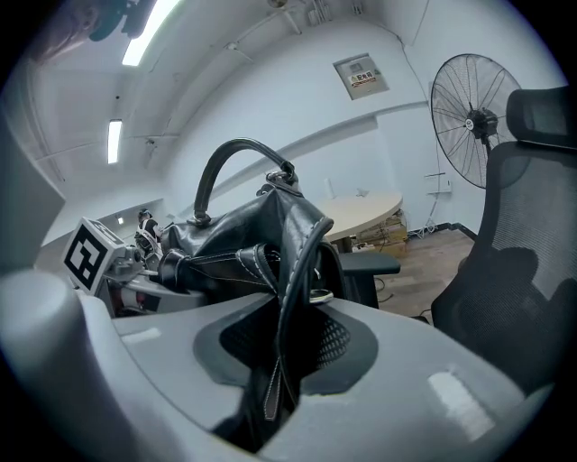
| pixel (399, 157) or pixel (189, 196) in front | pixel (399, 157) |
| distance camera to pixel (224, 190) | 2.24 metres |
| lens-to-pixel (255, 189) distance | 1.98 metres |
